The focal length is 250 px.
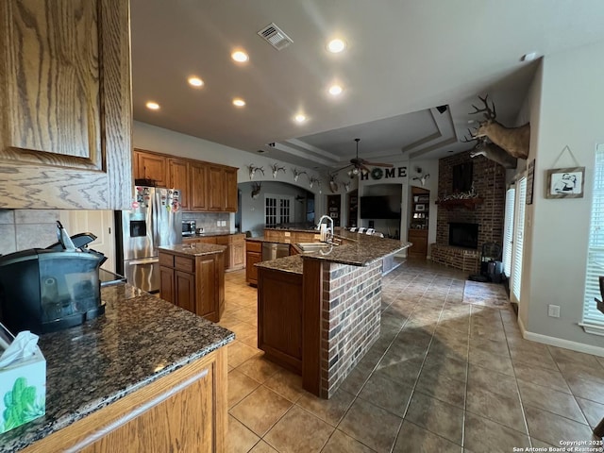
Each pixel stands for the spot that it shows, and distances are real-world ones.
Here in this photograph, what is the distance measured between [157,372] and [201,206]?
183 inches

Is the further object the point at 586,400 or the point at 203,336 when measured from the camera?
the point at 586,400

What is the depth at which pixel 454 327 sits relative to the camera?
296cm

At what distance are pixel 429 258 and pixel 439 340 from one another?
5.13m

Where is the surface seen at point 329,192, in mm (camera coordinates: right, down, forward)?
(1067, -1320, 9461)

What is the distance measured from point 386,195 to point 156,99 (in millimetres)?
7103

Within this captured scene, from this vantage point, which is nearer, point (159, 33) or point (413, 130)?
point (159, 33)

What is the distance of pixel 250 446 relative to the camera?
145cm

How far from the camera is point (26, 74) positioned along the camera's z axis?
56 centimetres

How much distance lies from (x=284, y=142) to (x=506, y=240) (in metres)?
5.14

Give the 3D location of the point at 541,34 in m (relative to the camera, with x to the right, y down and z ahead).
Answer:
(2.05, -1.64, 2.11)

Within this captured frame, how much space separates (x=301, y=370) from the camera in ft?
6.65

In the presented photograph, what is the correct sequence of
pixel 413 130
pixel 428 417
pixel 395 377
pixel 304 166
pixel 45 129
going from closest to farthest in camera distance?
pixel 45 129 < pixel 428 417 < pixel 395 377 < pixel 413 130 < pixel 304 166

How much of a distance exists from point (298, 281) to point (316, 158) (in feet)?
19.6

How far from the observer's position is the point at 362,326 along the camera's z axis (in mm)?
2332

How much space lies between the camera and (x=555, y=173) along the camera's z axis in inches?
95.7

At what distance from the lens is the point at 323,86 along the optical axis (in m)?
2.98

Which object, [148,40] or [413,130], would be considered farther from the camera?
[413,130]

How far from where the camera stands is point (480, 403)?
5.82ft

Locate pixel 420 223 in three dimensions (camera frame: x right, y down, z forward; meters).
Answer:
(3.69, -0.10, 7.70)

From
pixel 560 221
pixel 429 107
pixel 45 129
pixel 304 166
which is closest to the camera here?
pixel 45 129

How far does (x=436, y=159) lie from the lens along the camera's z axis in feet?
23.4

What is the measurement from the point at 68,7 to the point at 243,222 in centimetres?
762
